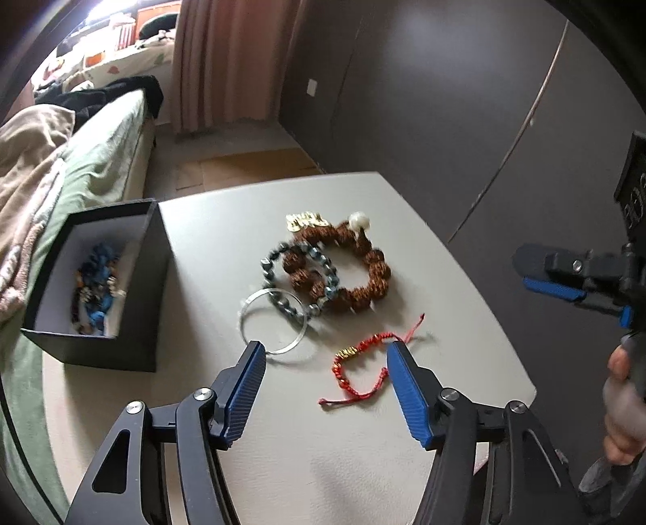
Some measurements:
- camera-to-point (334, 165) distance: 103.1 cm.
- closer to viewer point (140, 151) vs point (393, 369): Point (393, 369).
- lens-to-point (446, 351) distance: 19.4 cm.
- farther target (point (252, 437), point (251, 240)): Point (251, 240).
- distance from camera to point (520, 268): 10.0 cm.
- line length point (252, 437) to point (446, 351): 17.0 cm.
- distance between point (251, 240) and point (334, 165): 94.7 cm.
